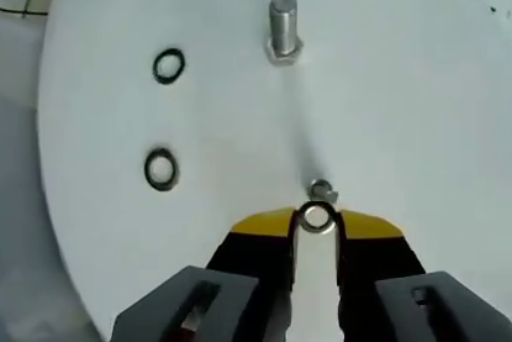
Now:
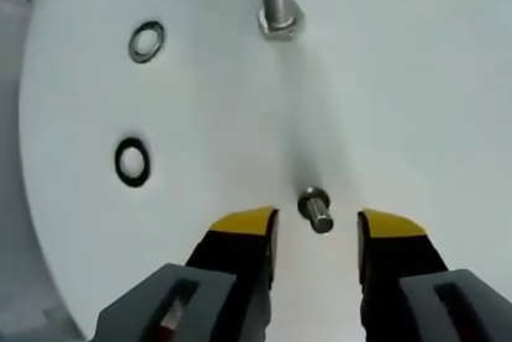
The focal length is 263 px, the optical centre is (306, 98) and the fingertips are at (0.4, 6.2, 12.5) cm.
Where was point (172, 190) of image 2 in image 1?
[198, 194]
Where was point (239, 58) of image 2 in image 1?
[250, 79]
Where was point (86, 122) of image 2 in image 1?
[113, 136]
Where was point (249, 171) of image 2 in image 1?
[265, 175]
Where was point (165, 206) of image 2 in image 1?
[192, 207]
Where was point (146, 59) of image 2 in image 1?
[168, 81]
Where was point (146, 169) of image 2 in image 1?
[174, 175]
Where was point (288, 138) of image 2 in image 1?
[295, 147]
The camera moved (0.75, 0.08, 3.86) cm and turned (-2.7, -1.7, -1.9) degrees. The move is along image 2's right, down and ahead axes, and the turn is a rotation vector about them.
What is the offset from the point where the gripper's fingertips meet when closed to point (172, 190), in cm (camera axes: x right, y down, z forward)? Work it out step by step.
In image 1: (198, 194)
Lens distortion: too large to triangulate
Estimated depth ≈ 15.1 cm
Right of the camera ≈ -8.9 cm
Down from the camera ≈ 6.2 cm
Offset = (right, down, depth) - fingertips = (-8.9, 6.2, 15.1) - (0.4, 6.2, 12.5) = (-9.3, 0.0, 2.6) cm
Between the fingers? no
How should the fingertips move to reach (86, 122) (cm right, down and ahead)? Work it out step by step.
In image 1: (113, 136)
Lens distortion: too large to triangulate
Estimated depth ≈ 15.6 cm
Right of the camera ≈ -17.6 cm
Down from the camera ≈ 2.0 cm
Offset = (right, down, depth) - fingertips = (-17.6, 2.0, 15.6) - (0.4, 6.2, 12.5) = (-18.0, -4.2, 3.1) cm
Between the fingers? no
